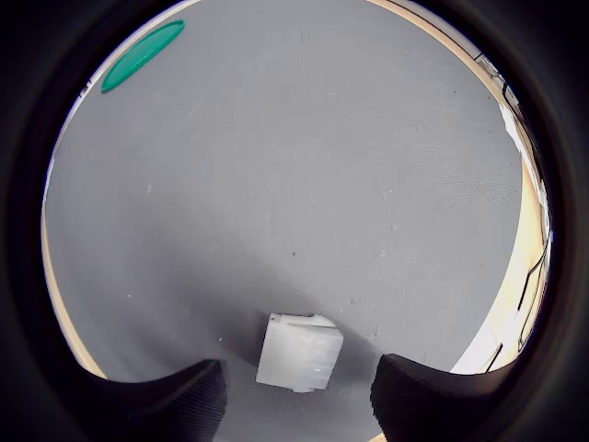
Give me the range from the camera to the white terminal at column 299, row 352. (Unit: cm) No need to be exact. Write numbers in words.
=> seven centimetres
Find the depth of the point at column 345, row 364. (Unit: cm) No need to be exact. Write numbers in words.
=> eight centimetres
Depth estimate for the point at column 389, row 238, please. (Unit: cm) No need to be exact. Write numbers in words.
=> nine centimetres
